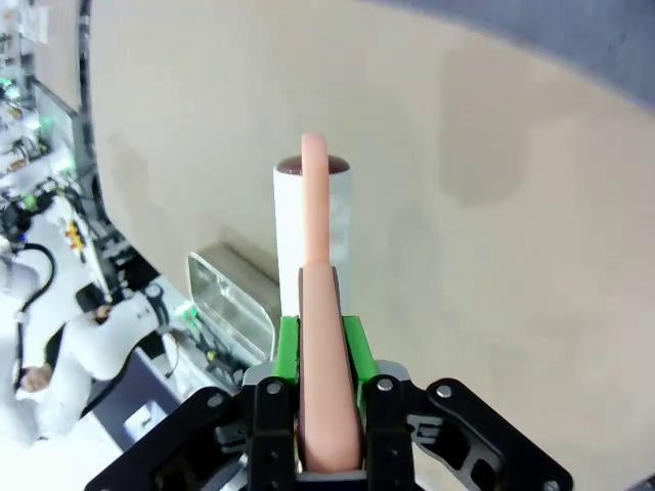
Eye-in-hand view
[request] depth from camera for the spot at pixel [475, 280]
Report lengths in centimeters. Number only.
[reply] 31.3
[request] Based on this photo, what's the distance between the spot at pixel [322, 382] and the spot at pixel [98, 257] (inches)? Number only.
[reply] 81.4
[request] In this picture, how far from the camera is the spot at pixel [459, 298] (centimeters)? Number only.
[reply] 33.3
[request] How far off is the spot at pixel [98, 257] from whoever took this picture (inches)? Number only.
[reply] 69.2
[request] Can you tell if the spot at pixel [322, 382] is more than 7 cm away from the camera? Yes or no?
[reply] yes
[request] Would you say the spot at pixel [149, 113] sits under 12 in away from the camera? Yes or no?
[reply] no
